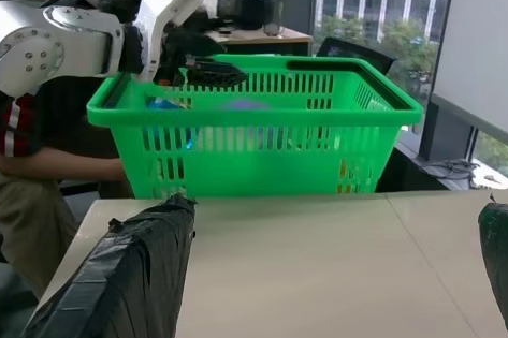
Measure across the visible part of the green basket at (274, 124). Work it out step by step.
Actual size ≈ 36.8 cm
Endpoints: (110, 127), (416, 122)
Apparent size = √((416 - 110)² + (127 - 122)²) = 306 px
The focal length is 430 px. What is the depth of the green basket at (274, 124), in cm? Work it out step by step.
Distance from the camera = focal length × actual size / apparent size = 430 × 36.8 / 306 = 51.7 cm
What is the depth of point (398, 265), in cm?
44.5
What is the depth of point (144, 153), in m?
0.505
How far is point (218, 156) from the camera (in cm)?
52.0
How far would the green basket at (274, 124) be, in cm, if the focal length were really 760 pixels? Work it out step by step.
Distance from the camera = focal length × actual size / apparent size = 760 × 36.8 / 306 = 91.4 cm
